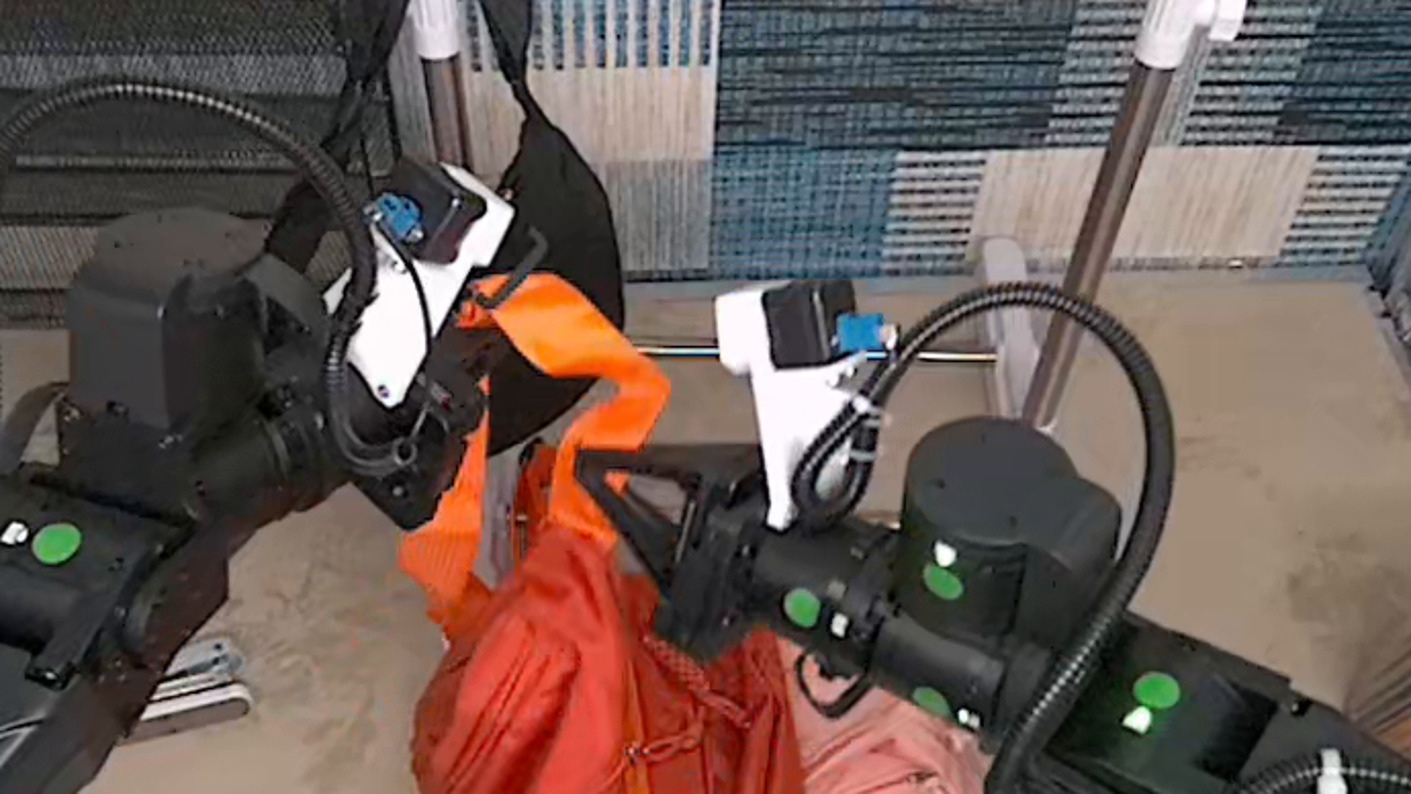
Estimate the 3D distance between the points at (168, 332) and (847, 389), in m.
0.246
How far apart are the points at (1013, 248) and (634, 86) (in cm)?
32.4
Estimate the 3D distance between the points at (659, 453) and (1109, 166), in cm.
40.1
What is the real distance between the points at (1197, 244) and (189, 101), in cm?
96.3
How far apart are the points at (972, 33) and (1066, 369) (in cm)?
25.5
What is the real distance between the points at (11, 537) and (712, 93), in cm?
74.1
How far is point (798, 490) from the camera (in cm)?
58.6
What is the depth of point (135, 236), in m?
0.532
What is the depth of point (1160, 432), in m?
0.549
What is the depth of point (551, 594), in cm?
68.7
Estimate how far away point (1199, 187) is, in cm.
120.4
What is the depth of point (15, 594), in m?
0.491
